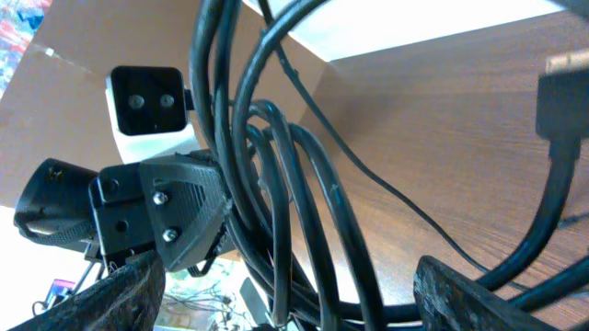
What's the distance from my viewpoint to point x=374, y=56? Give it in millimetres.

About 896 millimetres.

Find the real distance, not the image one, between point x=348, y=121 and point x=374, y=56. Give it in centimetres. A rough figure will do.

Just about 22 centimetres.

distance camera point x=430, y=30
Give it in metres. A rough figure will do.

I'd estimate 0.69 metres.

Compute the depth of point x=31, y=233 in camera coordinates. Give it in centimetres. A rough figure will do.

22 centimetres.

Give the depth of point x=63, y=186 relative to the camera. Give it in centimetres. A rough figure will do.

Approximately 22 centimetres.

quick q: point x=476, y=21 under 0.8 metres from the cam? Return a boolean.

True

